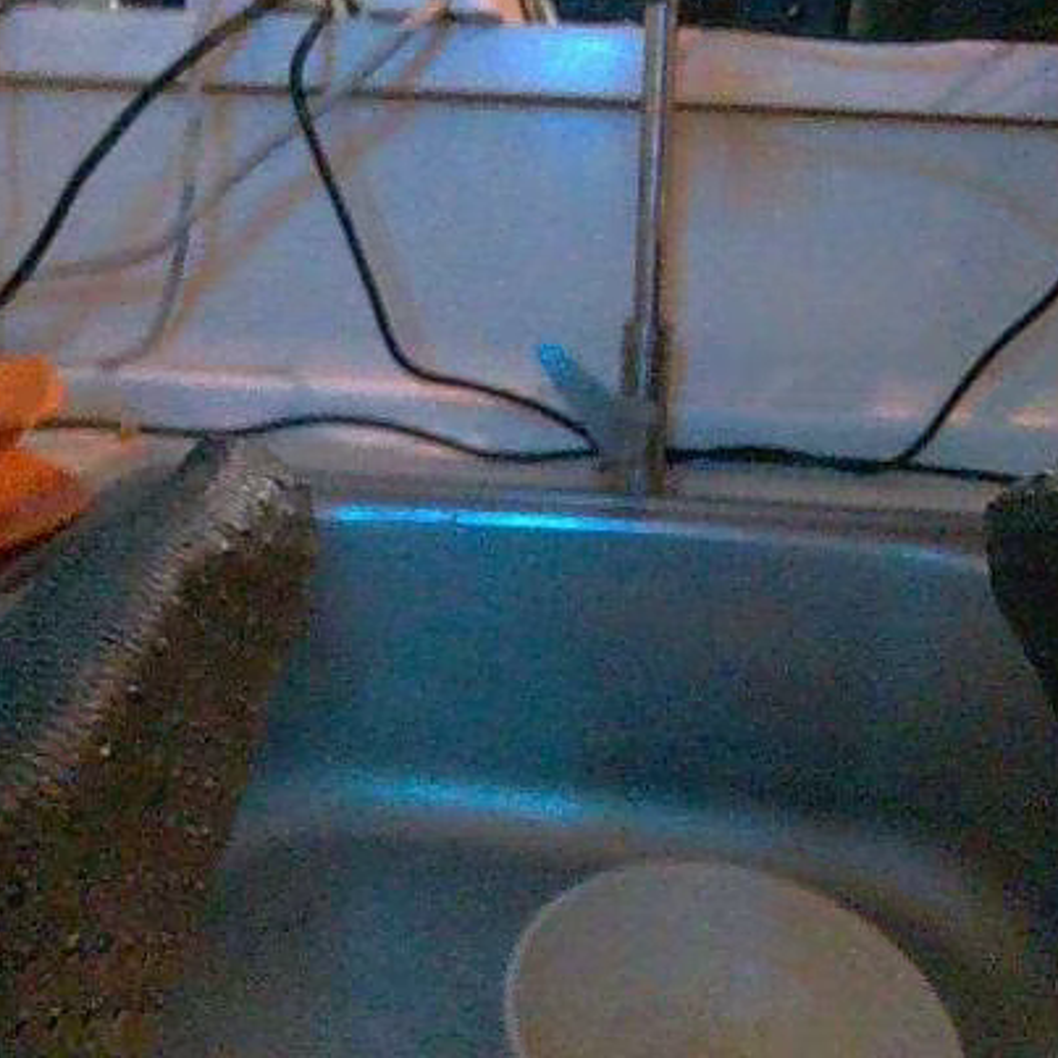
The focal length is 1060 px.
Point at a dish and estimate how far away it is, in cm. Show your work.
Pixel: (731, 967)
Opposite edges: (513, 959), (909, 959)
Apparent size = 909 - 513 = 396 px
Real size ≈ 15.7 cm
Depth = focal length × real size / apparent size = 1060 × 15.7 / 396 = 42.0 cm
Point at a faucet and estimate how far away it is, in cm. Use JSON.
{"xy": [649, 195], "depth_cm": 51.1}
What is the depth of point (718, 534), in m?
0.509
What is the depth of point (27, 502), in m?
0.460
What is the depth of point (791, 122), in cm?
53.4
